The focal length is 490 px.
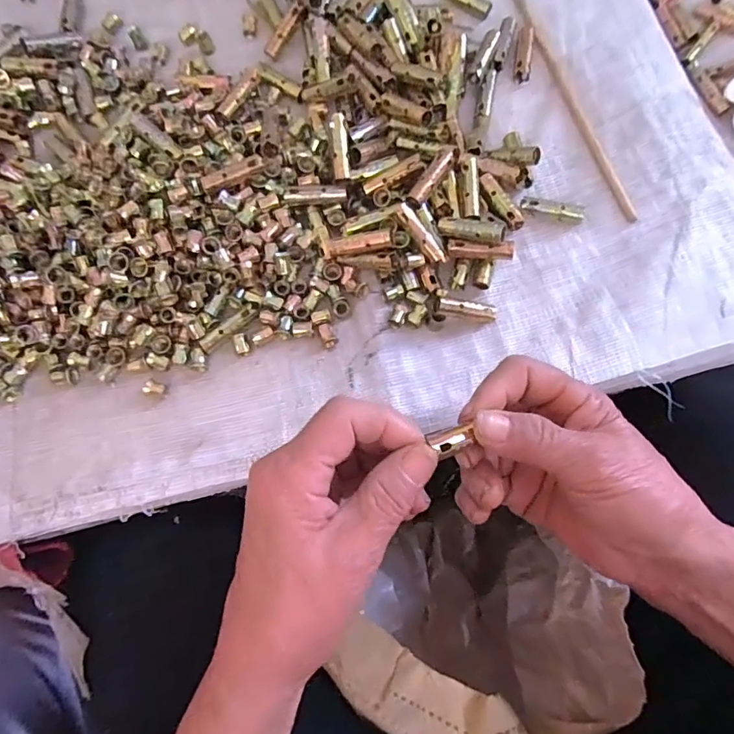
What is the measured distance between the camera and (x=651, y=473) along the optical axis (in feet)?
0.73

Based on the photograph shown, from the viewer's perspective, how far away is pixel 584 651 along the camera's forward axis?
342mm

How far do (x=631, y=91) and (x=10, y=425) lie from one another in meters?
0.47

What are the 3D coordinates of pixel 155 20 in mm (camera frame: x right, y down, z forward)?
(-165, -270, 380)

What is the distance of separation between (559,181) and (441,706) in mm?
364

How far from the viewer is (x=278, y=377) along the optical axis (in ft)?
1.01

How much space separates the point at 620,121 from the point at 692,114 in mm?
49

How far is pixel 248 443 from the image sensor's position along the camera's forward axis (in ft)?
0.97

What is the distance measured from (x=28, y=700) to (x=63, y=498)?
0.14 metres

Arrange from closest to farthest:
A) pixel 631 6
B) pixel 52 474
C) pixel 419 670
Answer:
pixel 52 474, pixel 419 670, pixel 631 6

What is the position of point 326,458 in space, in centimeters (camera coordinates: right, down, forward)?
(-1.7, 3.8, 20.2)

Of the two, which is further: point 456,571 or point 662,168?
point 456,571

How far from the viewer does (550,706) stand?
14.91 inches

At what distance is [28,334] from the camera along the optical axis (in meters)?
0.31

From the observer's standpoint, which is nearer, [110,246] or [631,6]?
[110,246]

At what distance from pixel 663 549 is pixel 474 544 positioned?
1.078 feet

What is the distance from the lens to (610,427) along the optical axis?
0.770 feet

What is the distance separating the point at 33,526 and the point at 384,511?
0.22 meters

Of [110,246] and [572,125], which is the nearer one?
[110,246]

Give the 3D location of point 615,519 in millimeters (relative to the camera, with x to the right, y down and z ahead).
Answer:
(113, 70, 222)

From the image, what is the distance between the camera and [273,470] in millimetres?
206

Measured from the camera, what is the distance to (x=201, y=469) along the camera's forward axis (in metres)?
0.29

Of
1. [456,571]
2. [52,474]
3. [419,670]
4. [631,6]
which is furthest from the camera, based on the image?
[456,571]
